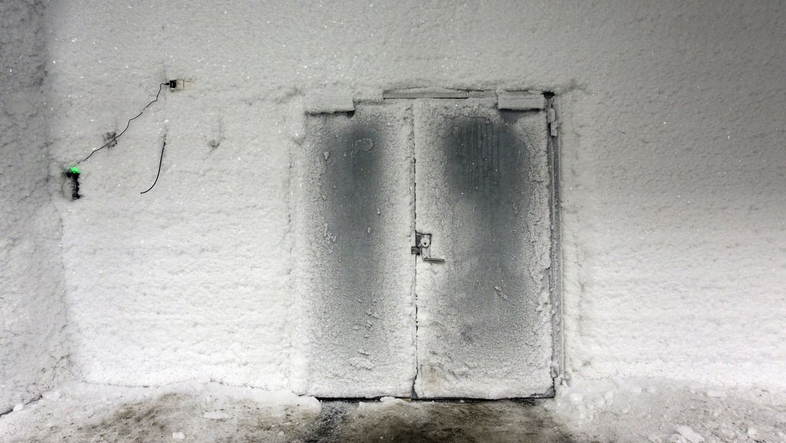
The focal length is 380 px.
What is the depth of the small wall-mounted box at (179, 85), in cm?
200.6
